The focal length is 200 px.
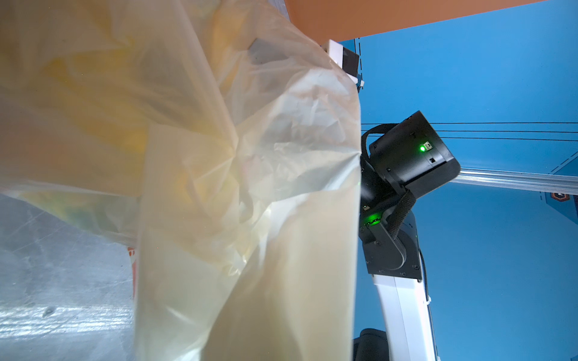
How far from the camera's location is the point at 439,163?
18.9 cm

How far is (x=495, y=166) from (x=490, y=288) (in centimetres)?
40.1

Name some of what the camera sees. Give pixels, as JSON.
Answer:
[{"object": "plastic bag", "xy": [250, 187]}]

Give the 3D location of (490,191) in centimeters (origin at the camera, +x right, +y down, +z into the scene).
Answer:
(80.2, 5.0, 77.5)

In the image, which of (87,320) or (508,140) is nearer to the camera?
(87,320)

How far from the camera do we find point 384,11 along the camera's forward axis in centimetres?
45.9

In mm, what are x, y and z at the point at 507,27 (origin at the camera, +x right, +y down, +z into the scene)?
(467, -289, 418)

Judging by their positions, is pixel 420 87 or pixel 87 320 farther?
pixel 420 87

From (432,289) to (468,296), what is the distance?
9.9cm

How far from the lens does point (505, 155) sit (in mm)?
691

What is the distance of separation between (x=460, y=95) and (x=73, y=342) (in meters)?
0.890

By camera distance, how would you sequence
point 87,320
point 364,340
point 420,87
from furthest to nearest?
point 420,87 > point 364,340 > point 87,320

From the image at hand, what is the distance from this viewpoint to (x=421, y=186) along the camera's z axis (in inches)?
8.08

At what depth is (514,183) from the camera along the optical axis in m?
0.740

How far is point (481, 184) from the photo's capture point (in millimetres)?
795

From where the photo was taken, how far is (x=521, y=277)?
2.129 feet

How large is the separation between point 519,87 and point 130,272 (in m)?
0.882

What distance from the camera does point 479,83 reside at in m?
0.526
